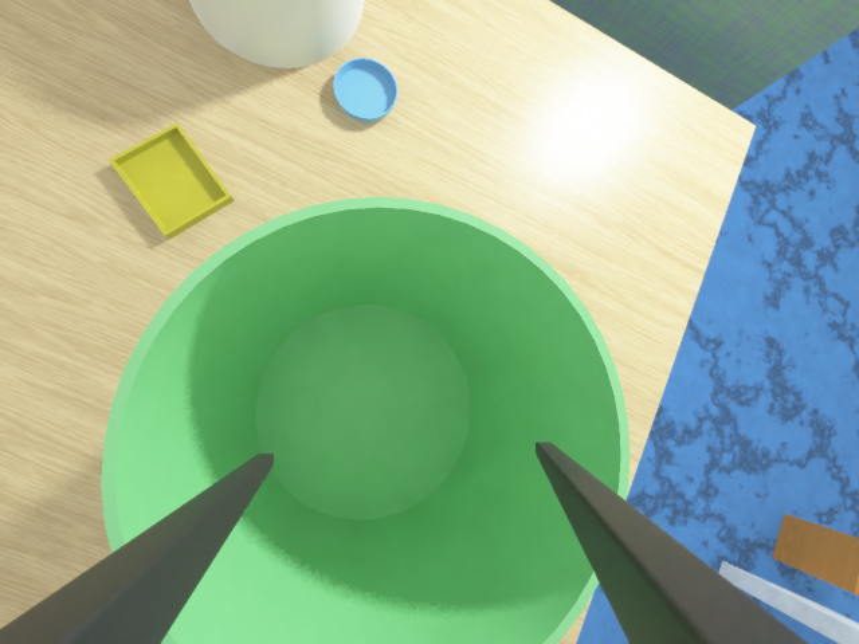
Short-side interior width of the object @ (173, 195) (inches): 2.1
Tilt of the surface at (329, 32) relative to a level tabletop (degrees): 87
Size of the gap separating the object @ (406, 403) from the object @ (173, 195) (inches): 4.3
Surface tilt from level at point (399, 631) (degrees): 87
